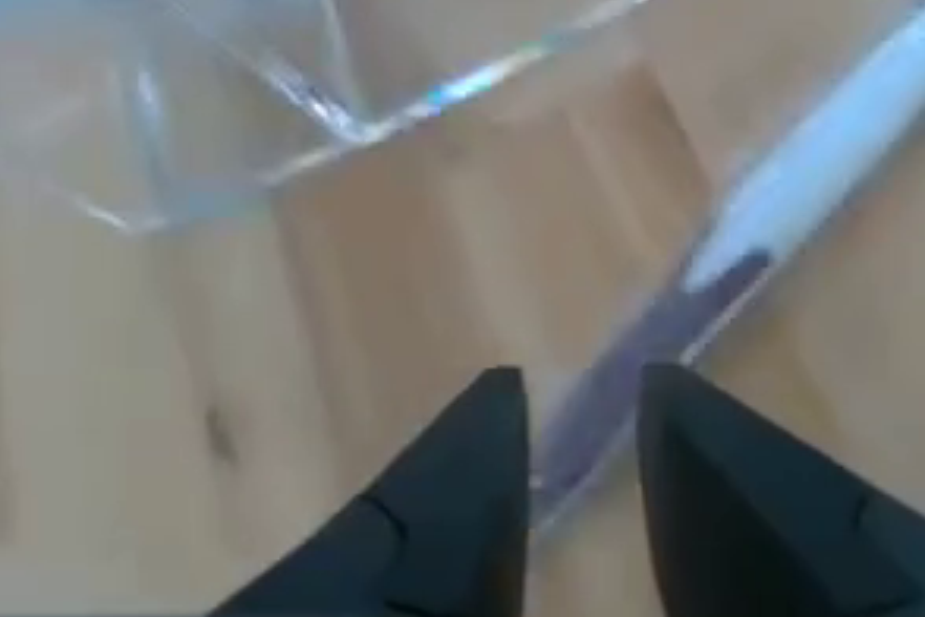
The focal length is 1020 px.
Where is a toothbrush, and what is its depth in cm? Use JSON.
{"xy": [794, 190], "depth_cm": 15.7}
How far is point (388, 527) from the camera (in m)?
0.069
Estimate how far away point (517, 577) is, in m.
0.085
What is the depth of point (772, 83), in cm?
17.0
